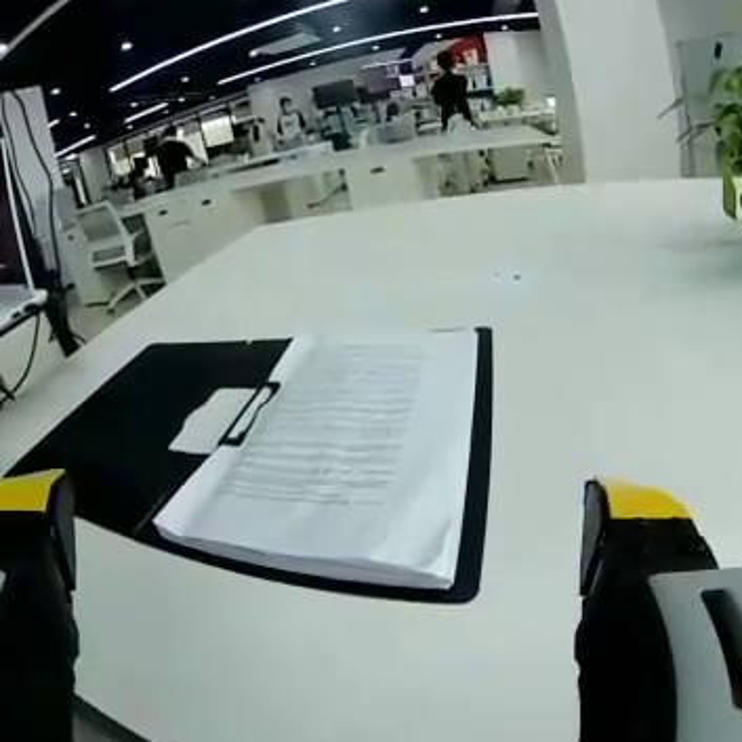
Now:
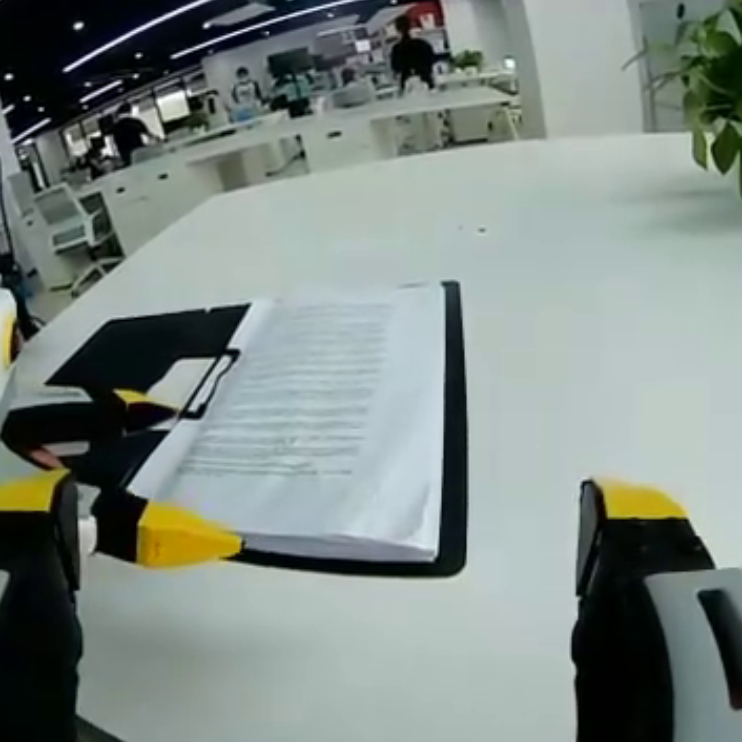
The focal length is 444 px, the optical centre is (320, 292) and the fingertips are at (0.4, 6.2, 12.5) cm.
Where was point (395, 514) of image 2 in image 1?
[418, 543]
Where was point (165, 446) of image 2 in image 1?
[204, 470]
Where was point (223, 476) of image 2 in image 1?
[259, 500]
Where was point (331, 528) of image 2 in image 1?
[357, 553]
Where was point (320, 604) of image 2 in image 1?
[343, 622]
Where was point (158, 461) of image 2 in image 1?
[197, 483]
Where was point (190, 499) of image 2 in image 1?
[226, 520]
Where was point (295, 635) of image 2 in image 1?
[317, 648]
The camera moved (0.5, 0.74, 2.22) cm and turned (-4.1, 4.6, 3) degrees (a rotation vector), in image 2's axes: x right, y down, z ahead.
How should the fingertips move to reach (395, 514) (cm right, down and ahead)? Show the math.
Match in image 1: (418, 543)
Lens distortion: too large to triangulate
Estimated depth ~ 22.0 cm
Right of the camera ~ 4.1 cm
Down from the camera ~ 12.2 cm
Offset = (right, down, depth) - fingertips = (4.1, 12.2, 22.0) - (0.4, 6.2, 12.5) = (3.7, 6.0, 9.5) cm
Between the fingers? no
